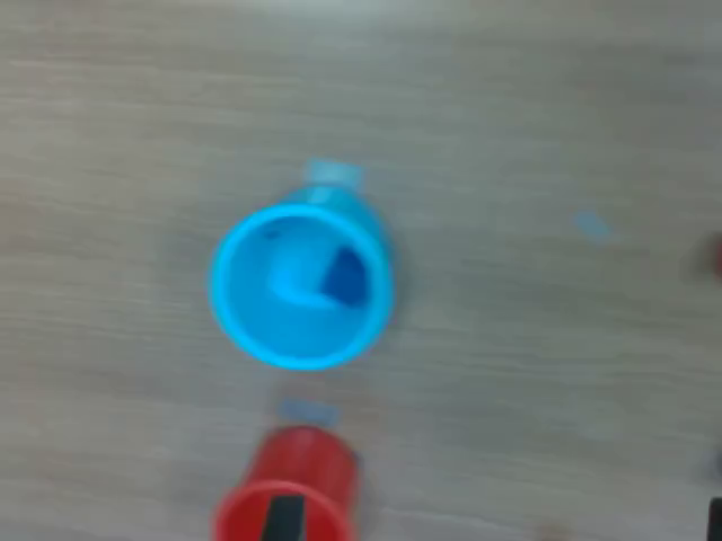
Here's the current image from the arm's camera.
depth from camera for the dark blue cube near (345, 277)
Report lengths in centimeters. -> Depth: 42.8 cm.
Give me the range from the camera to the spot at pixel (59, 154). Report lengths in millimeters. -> It's about 439 mm away.
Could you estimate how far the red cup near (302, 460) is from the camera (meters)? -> 0.460 m.
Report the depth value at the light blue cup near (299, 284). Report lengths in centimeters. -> It's about 44.8 cm away.
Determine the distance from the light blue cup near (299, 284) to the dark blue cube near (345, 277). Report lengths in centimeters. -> Looks like 3.7 cm.
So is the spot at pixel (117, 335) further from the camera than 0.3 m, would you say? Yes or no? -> Yes
